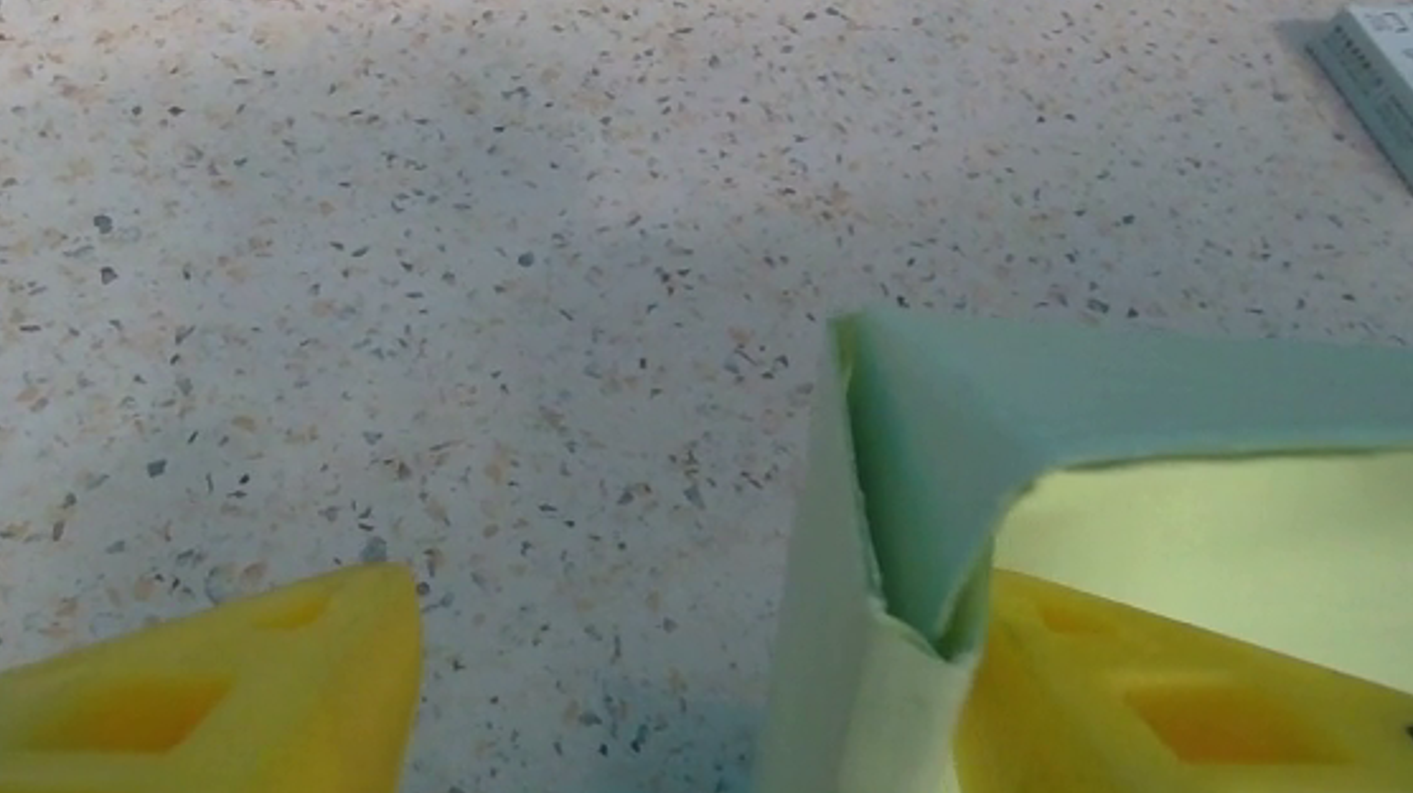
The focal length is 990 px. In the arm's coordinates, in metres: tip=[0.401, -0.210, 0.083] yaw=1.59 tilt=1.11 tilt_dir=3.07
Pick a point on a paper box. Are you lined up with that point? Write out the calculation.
Paper box: pixel (1259, 491)
Spot straight below the gripper: (598, 753)
Error right in the image ≈ 0.062 m
Error up in the image ≈ 0.015 m
Image right, in the arm's axes = (cos(yaw), sin(yaw)) = (cos(1.59), sin(1.59)) = (-0.019, 1.000)
Image up, in the arm's axes = (-sin(yaw), cos(yaw)) = (-1.000, -0.019)
Move = error right × image right + error up × image up = 0.062 × (-0.019, 1.000) + 0.015 × (-1.000, -0.019) = (-0.016, 0.062) m
Goal = tip + move = (0.401, -0.210) + (-0.016, 0.062) = (0.385, -0.148) m
Distance to move = √((-0.016)² + 0.062²) = 0.064 m
Lined up (within 0.02 m)? 0.064 ≥ 0.02, so no
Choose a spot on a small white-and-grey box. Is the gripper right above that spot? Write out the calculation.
Small white-and-grey box: pixel (1401, 64)
Spot straight below the gripper: (598, 753)
Error right in the image ≈ 0.197 m
Error up in the image ≈ 0.163 m
Image right, in the arm's axes = (cos(yaw), sin(yaw)) = (cos(1.59), sin(1.59)) = (-0.019, 1.000)
Image up, in the arm's axes = (-sin(yaw), cos(yaw)) = (-1.000, -0.019)
Move = error right × image right + error up × image up = 0.197 × (-0.019, 1.000) + 0.163 × (-1.000, -0.019) = (-0.167, 0.194) m
Goal = tip + move = (0.401, -0.210) + (-0.167, 0.194) = (0.234, -0.016) m
Distance to move = √((-0.167)² + 0.194²) = 0.256 m
Lined up (within 0.02 m)? 0.256 ≥ 0.02, so no
